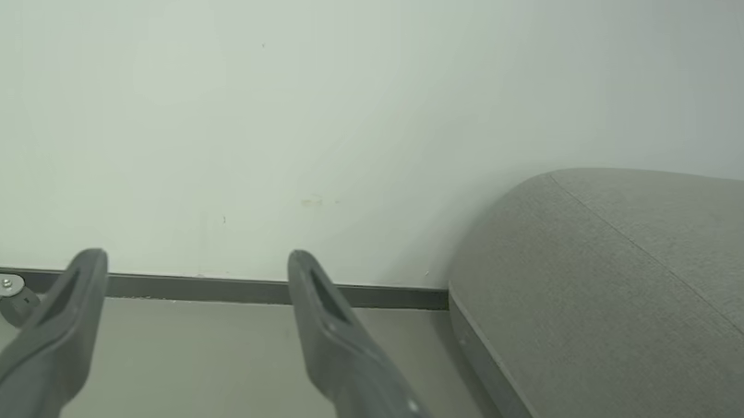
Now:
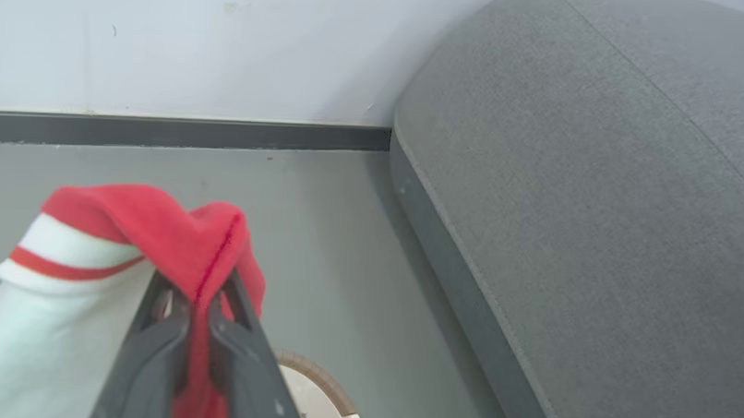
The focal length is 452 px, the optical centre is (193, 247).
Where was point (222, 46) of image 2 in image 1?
[300, 229]
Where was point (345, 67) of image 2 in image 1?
[400, 242]
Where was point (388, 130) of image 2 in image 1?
[444, 292]
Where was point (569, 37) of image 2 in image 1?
[567, 216]
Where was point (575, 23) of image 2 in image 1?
[571, 206]
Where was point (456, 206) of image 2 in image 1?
[506, 350]
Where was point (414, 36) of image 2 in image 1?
[453, 217]
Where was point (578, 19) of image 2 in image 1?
[572, 203]
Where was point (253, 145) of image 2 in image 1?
hidden
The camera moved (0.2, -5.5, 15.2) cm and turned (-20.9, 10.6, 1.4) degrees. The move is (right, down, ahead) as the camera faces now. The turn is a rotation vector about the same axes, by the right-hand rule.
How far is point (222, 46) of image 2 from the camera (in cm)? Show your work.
Same point in image 1: (300, 229)
Lens distortion: small
Without the rotation = (300, 229) rotated by (20.9, -10.6, -1.4) degrees = (216, 54)
Disparity in y = 54 - 46 = 8 px, too small to triangulate
Depth by eye ≈ 51.7 cm
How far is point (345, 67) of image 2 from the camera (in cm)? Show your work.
Same point in image 1: (400, 242)
Lens distortion: small
Without the rotation = (400, 242) rotated by (20.9, -10.6, -1.4) degrees = (314, 70)
Disparity in x = 314 - 345 = -31 px
Pixels from centre = 314 - 193 = 121 px
Depth = (focal length × move right - pixels from centre × move ahead) / disparity = (452 × 0.2 - 121 × 15.2) / (-31) = (90.4 - 1839.2) / (-31) = -1748.8 / (-31) = 56.4 cm
